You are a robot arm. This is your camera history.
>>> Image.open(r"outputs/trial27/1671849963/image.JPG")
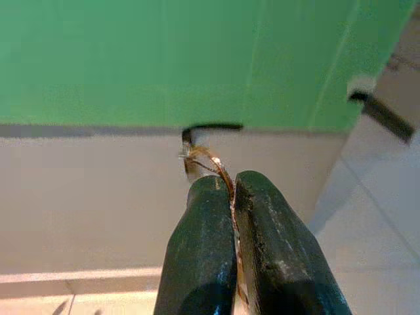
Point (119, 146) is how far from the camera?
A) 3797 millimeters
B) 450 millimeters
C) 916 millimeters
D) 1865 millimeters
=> B
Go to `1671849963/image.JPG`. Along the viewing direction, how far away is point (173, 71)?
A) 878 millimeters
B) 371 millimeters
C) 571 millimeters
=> B
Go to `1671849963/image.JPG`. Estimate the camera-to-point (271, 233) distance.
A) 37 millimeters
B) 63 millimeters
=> B
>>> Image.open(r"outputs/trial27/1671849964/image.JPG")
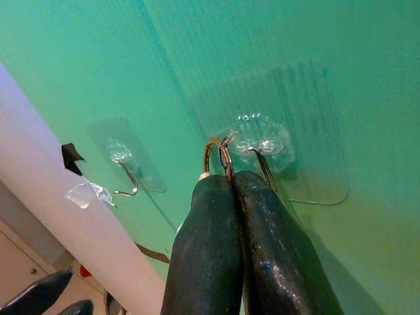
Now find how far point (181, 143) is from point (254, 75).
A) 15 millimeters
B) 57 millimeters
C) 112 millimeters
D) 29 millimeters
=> B
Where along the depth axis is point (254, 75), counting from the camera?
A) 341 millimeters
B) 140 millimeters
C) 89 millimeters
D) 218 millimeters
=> C
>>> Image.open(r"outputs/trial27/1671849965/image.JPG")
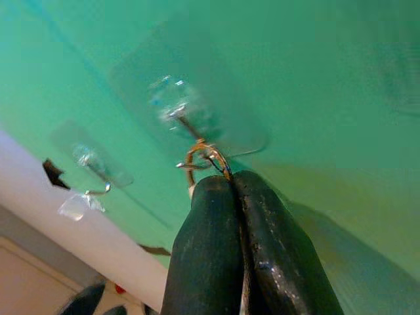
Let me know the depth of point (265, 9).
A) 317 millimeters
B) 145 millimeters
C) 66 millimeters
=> C
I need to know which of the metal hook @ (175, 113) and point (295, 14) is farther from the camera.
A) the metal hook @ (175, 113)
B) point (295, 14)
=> A
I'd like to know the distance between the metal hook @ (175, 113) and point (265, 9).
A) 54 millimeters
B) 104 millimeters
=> A
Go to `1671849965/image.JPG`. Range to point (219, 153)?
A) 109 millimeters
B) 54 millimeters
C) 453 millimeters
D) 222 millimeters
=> A
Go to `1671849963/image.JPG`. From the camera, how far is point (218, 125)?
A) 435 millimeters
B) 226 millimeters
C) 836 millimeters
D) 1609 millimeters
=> A
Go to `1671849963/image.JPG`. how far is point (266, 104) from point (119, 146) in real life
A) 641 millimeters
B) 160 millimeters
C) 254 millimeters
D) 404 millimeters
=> C
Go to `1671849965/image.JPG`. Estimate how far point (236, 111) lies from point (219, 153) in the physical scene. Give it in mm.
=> 22 millimeters
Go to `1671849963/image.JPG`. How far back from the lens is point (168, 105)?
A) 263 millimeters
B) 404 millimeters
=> B
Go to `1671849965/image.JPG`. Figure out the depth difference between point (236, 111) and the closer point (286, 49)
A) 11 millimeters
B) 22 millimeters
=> B
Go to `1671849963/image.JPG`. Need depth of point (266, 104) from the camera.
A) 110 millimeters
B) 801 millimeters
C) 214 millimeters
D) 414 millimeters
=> D
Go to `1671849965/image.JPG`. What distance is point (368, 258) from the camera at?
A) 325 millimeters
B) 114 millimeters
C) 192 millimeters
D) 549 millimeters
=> B
